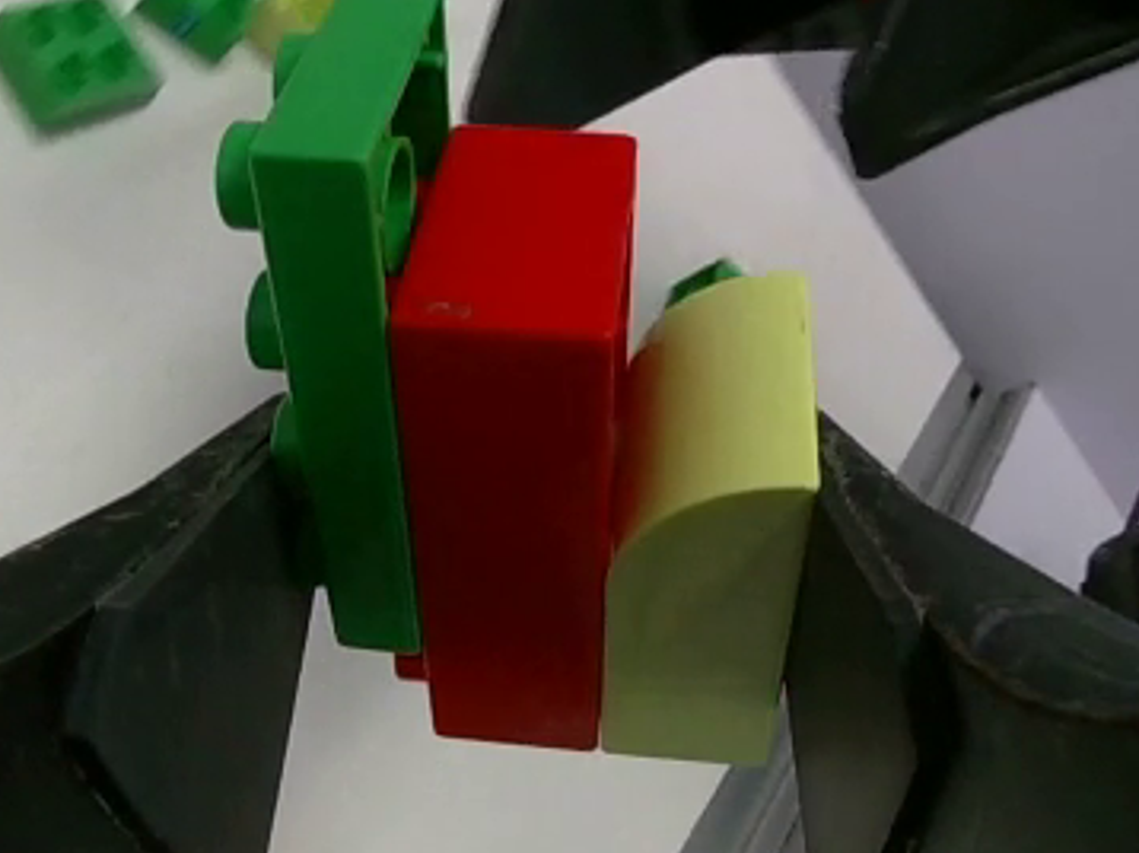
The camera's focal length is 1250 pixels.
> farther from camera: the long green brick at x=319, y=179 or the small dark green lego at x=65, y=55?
The small dark green lego.
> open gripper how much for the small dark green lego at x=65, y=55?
1.5 inches.
